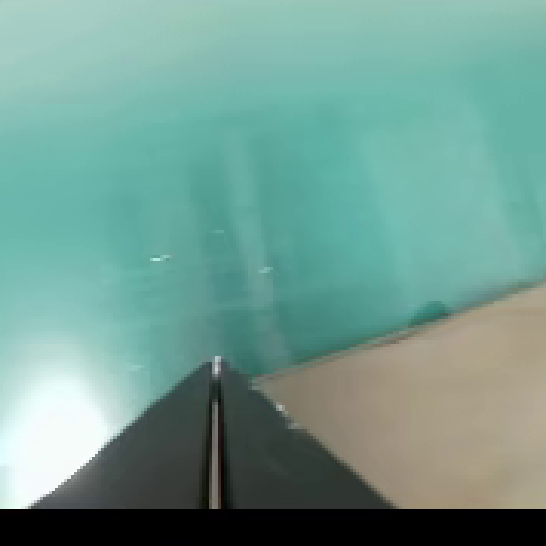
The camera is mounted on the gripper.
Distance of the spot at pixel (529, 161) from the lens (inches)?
The camera is 22.2 in from the spot at pixel (529, 161).

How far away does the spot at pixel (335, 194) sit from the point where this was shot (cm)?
About 54.1 cm.

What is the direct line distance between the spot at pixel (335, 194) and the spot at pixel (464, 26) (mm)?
Somewhere around 178 mm.

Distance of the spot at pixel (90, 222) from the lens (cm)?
Approximately 51.7 cm.

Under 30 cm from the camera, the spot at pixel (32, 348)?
no

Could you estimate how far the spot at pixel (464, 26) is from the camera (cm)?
58.6 cm from the camera.

